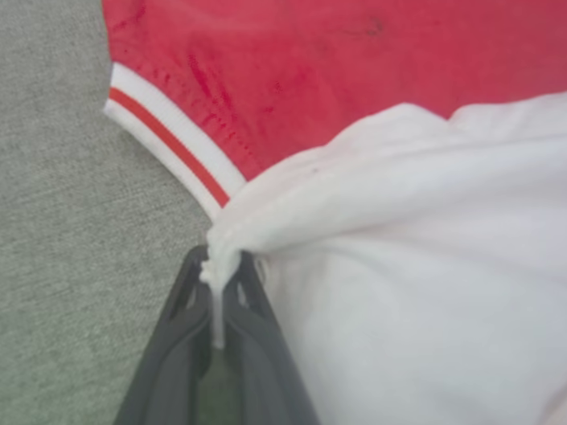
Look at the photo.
(1) Find the real distance, not the image one, between the surface at x=4, y=226 and the surface at x=236, y=133.
Solution: 7 cm
(2) Estimate the depth separation of the surface at x=111, y=374 relative to the surface at x=181, y=422.
Solution: 3 cm
(3) So which is further, the surface at x=4, y=226 or the surface at x=158, y=391?
Solution: The surface at x=4, y=226
(4) Any idea how far the surface at x=439, y=251 is from the surface at x=111, y=374?
Solution: 9 cm
(5) Give the depth of the surface at x=209, y=297 relative to the camera.
Solution: 8 cm
(6) the depth at the surface at x=236, y=133?
Solution: 12 cm
(7) What depth does the camera see the surface at x=439, y=251 at?
Solution: 10 cm
